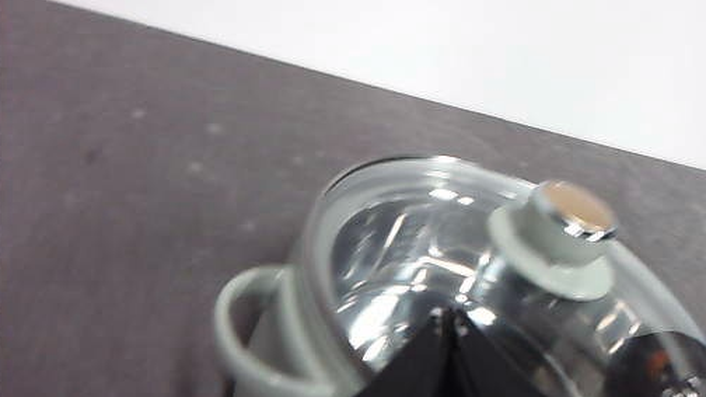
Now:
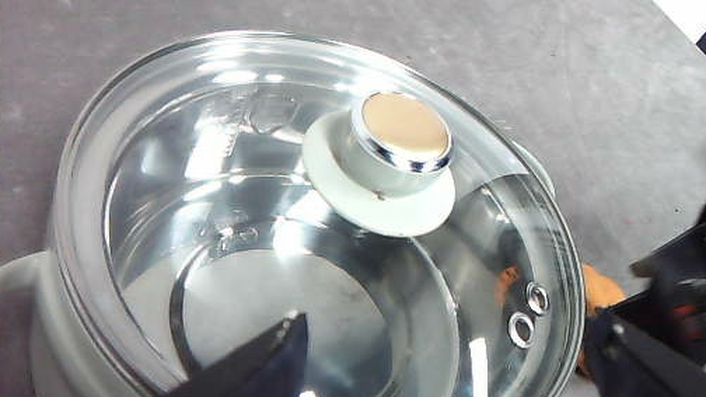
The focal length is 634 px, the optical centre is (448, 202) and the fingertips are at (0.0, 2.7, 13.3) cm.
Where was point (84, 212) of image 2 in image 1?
[322, 244]
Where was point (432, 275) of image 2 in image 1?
[564, 387]
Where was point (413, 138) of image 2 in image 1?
[584, 215]
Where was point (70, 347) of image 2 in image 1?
[296, 329]
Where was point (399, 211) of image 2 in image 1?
[567, 278]
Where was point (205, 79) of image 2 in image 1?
[417, 188]
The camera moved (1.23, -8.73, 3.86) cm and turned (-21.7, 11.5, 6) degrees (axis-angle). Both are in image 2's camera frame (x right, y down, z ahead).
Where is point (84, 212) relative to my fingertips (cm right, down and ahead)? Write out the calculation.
Same point in image 1: (322, 244)
Lens distortion: small
Without the rotation = (322, 244) rotated by (21.7, -11.5, -6) degrees = (164, 14)
Disparity in y = 14 - 212 = -198 px
Pixels from centre = 14 - 202 = -188 px
Depth = (focal length * move down - pixels from centre * move ahead) / disparity = (634 * (-8.73) - (-188) * 3.86) / (-198) = (-5534.82 - (-725.68)) / (-198) = -4809.14 / (-198) = 24.3 cm
Right of the camera = (x - centre x) * depth / focal length = (84 - 448) * 24.3 / 634 = -14.0 cm
Down from the camera = (y - centre y) * depth / focal length = (212 - 202) * 24.3 / 634 = 0.4 cm
From the fingertips = (right, down, depth) - fingertips = (-14.0, 0.4, 24.3) - (0.0, 2.7, 13.3) = (-14.0, -2.3, 11.0) cm
Between the fingers? no
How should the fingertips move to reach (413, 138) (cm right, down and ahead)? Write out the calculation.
Same point in image 1: (584, 215)
Lens distortion: small
Without the rotation = (584, 215) rotated by (21.7, -11.5, -6) degrees = (446, -42)
Disparity in y = -42 - 138 = -180 px
Pixels from centre = -42 - 202 = -244 px
Depth = (focal length * move down - pixels from centre * move ahead) / disparity = (634 * (-8.73) - (-244) * 3.86) / (-180) = (-5534.82 - (-941.84)) / (-180) = -4592.98 / (-180) = 25.5 cm
Right of the camera = (x - centre x) * depth / focal length = (413 - 448) * 25.5 / 634 = -1.4 cm
Down from the camera = (y - centre y) * depth / focal length = (138 - 202) * 25.5 / 634 = -2.6 cm
From the fingertips = (right, down, depth) - fingertips = (-1.4, -2.6, 25.5) - (0.0, 2.7, 13.3) = (-1.4, -5.3, 12.2) cm
Between the fingers? no
